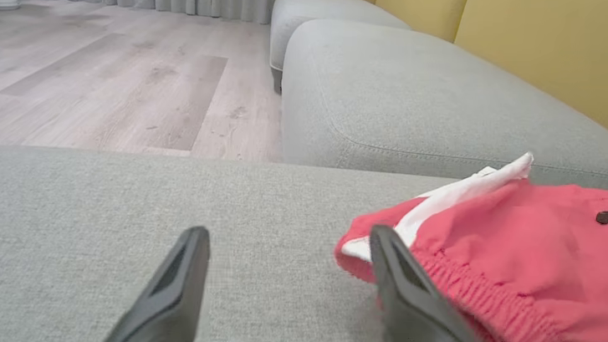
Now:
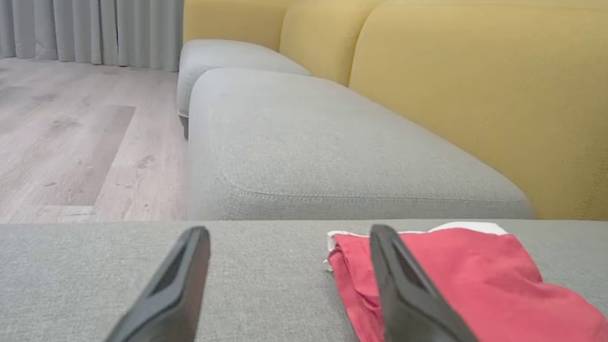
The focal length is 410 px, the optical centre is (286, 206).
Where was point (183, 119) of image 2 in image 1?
[275, 72]
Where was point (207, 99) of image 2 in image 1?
[310, 49]
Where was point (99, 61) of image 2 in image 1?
[193, 11]
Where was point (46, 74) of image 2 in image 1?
[144, 23]
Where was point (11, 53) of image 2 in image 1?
[113, 0]
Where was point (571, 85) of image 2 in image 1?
out of view
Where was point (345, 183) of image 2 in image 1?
[464, 143]
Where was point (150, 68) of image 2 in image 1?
[241, 20]
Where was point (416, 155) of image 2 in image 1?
[542, 119]
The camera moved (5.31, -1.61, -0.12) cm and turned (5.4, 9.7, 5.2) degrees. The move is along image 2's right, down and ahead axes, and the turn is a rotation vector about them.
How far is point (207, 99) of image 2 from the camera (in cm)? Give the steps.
Match in image 1: (310, 49)
Lens distortion: small
With the camera's turn undone = (310, 49) rotated by (-5.4, -9.7, -5.2) degrees = (228, 93)
Disparity in x = 228 - 207 = 21 px
Pixels from centre = 228 - 286 = -58 px
Depth = (focal length * move right - pixels from centre * move ahead) / disparity = (410 * 5.31 - (-58) * (-0.12)) / 21 = (2177.1 - 6.96) / 21 = 2170.14 / 21 = 103.3 cm
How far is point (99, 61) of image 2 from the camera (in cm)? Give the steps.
Match in image 1: (193, 11)
Lens distortion: small
With the camera's turn undone = (193, 11) rotated by (-5.4, -9.7, -5.2) degrees = (105, 59)
Disparity in x = 105 - 99 = 6 px, too small to triangulate
Depth ~ 319.9 cm
